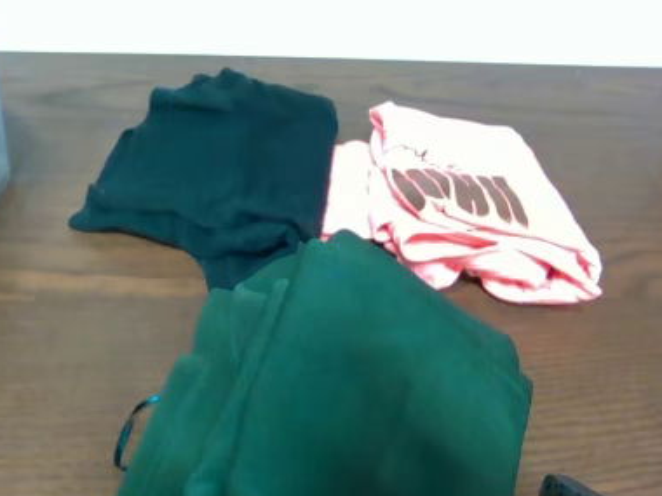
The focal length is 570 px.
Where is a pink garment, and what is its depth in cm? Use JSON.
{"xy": [441, 192], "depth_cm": 32.2}
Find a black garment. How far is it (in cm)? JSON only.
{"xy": [209, 185], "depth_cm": 36.4}
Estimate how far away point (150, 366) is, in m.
0.285
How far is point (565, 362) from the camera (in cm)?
29.7
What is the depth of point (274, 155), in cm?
38.5
